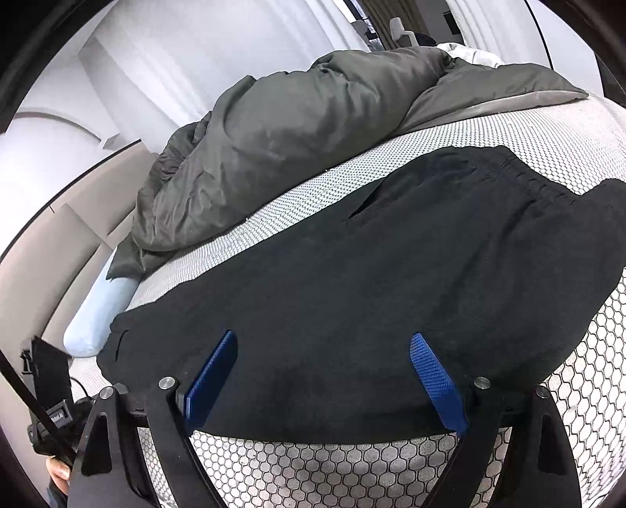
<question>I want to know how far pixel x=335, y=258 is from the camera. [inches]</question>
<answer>8.9 inches, roughly.</answer>
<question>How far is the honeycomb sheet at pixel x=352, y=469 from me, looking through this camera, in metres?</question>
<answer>Estimated at 0.101 metres.</answer>
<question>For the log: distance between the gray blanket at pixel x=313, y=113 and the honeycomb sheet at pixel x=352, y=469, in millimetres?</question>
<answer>About 538 millimetres apart.</answer>
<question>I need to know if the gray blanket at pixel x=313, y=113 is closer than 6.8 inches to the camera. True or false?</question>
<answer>False</answer>
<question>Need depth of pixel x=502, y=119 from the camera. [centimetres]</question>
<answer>It's roughly 31.3 centimetres from the lens.</answer>
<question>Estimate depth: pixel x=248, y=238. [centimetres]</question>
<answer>Close to 46.1 centimetres.</answer>
